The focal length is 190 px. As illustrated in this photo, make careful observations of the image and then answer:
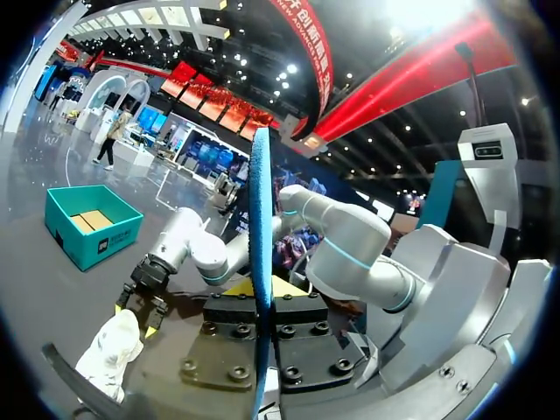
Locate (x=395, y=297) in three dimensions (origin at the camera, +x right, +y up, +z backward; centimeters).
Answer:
(28.8, -20.9, -32.8)

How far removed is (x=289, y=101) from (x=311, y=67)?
3.099 meters

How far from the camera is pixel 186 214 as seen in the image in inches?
19.53

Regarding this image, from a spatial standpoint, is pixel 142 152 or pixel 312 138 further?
pixel 312 138

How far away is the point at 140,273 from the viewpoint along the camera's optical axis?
0.318 meters

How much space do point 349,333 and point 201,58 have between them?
9.052 meters

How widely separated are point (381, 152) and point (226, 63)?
739.0 centimetres

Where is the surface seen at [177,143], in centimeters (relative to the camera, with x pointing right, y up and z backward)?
(-402.6, 272.3, -677.8)

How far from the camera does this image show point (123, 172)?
3116 mm

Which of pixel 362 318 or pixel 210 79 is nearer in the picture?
pixel 362 318

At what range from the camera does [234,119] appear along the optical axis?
285.92 inches

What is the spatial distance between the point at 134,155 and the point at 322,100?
538.8cm

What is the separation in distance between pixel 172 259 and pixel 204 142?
7.733 m

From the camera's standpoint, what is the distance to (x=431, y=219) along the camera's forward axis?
5.008ft

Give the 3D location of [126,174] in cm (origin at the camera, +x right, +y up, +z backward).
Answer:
(-325.2, 75.2, -313.9)

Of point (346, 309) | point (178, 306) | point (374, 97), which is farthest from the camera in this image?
point (374, 97)

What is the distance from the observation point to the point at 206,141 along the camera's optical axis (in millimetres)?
7097

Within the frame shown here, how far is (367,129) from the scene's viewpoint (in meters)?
5.851

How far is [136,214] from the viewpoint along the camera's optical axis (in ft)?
2.132

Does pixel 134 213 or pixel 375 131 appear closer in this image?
pixel 134 213

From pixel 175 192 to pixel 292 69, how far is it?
5090 millimetres

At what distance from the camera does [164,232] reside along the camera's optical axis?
0.444 meters

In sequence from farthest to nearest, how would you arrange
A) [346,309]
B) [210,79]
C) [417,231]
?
[210,79] > [346,309] > [417,231]
